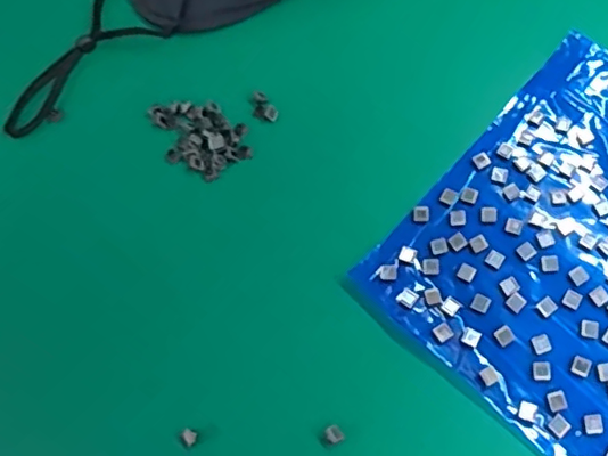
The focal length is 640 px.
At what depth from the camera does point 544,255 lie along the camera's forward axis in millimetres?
241

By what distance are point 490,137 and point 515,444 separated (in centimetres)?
12.4

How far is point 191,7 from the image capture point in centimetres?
31.9

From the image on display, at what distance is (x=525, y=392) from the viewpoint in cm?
22.7

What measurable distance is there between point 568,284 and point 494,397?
0.051 meters

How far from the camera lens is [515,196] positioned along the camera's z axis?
253 millimetres

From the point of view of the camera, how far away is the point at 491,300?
9.49 inches

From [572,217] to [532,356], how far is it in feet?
0.192

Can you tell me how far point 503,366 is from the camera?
232 millimetres

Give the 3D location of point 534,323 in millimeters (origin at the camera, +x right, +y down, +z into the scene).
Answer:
(88, 37, 234)

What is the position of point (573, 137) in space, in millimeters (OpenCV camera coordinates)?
(115, -38, 254)

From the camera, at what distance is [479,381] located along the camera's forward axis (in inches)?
9.12

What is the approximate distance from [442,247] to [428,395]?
5.7 cm

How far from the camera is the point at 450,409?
232 mm

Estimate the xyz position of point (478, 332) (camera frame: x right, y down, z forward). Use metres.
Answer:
(0.067, 0.040, 0.239)

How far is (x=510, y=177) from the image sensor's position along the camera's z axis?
256mm
